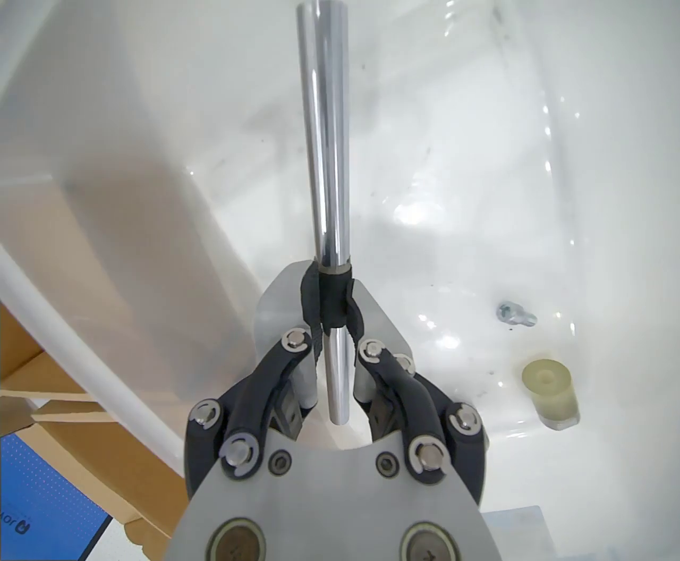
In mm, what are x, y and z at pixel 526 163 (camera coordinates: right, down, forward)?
(90, -57, 112)

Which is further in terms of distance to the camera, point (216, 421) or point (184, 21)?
point (184, 21)

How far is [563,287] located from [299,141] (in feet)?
0.53

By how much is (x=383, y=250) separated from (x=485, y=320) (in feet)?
0.25

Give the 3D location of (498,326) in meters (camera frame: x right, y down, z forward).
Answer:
(0.101, 0.024, 0.150)

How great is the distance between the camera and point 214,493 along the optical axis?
54 mm

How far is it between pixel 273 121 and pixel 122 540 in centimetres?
372.4

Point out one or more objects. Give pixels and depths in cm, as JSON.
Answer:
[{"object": "chrome rod", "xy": [325, 159], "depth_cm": 8.9}, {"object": "small bolt", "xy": [517, 313], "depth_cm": 14.4}, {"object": "pale yellow bushing", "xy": [550, 393], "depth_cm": 15.1}]

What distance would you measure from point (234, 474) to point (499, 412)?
0.20 metres

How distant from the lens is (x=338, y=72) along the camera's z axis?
75 mm

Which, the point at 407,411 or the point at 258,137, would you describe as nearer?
the point at 407,411

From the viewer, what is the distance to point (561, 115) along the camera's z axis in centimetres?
10.1

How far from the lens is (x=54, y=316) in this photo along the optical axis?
0.261 feet

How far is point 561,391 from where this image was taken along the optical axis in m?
0.15

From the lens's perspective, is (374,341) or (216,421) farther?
(374,341)

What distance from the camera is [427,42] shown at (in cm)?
10.0

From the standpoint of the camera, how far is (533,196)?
11.8 cm

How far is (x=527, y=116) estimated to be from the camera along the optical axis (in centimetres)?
10.4
